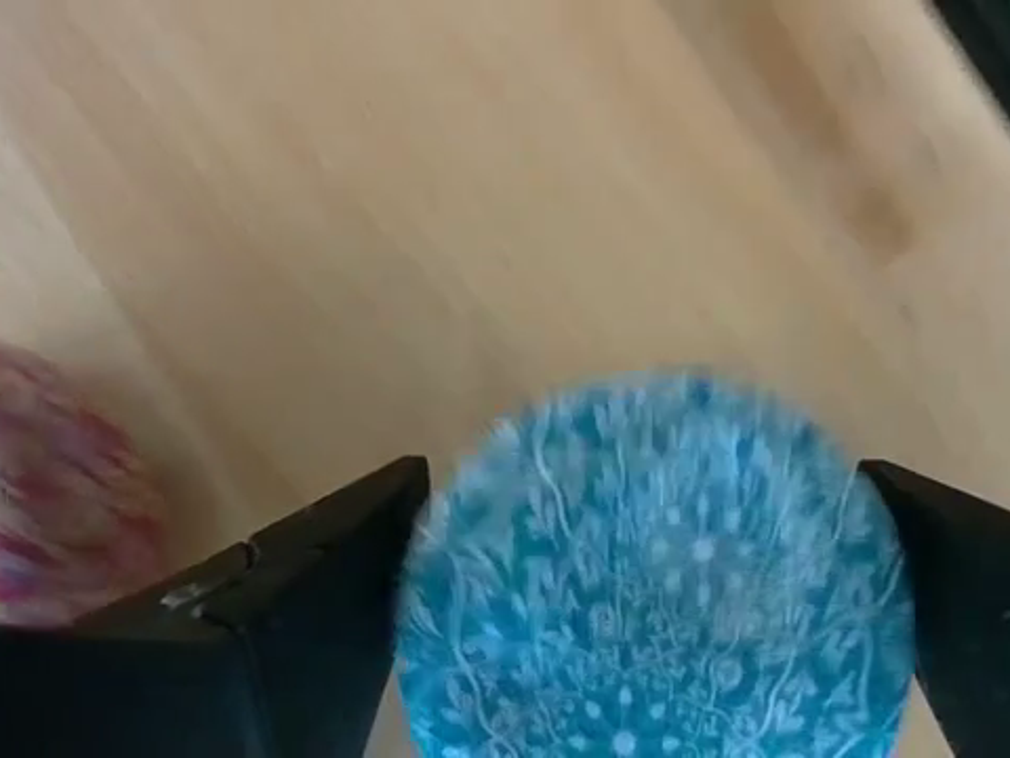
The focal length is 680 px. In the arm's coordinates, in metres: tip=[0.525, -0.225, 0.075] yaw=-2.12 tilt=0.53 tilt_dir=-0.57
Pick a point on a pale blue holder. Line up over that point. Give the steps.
Pale blue holder: pixel (653, 569)
Spot straight below the gripper: (646, 504)
Gap right in the picture ~ -0.002 m
Gap up in the picture ~ -0.008 m
Picture right, in the arm's axes = (cos(yaw), sin(yaw)) = (cos(-2.12), sin(-2.12)) = (-0.522, -0.853)
Picture up, in the arm's axes = (-sin(yaw), cos(yaw)) = (0.853, -0.522)
Move = gap right * picture right + gap up * picture up = -0.002 * (-0.522, -0.853) + (-0.008) * (0.853, -0.522) = (-0.006, 0.006) m
New position = tip + move = (0.525, -0.225) + (-0.006, 0.006) = (0.519, -0.219) m
Length of the move = sqrt((-0.006)**2 + 0.006**2) = 0.008 m
Already lined up (within 0.02 m)? 0.008 < 0.02, so yes
